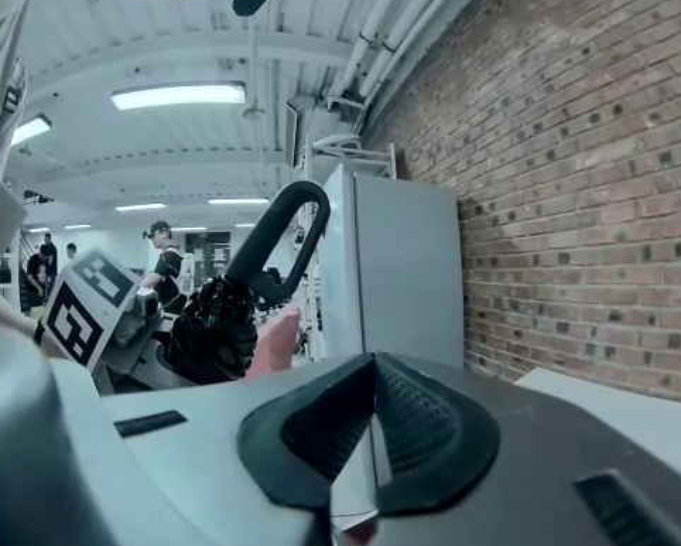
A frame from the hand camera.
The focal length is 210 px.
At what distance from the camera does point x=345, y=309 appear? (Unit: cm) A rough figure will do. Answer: Somewhere near 74 cm.
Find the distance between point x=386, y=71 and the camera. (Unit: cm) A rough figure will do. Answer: Maybe 107 cm.
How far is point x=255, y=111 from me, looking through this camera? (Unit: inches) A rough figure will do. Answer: It's roughly 60 in from the lens.
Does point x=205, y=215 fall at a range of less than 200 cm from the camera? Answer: Nope
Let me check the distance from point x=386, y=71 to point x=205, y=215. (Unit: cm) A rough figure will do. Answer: That's roughly 435 cm.
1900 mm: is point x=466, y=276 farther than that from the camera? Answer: Nope
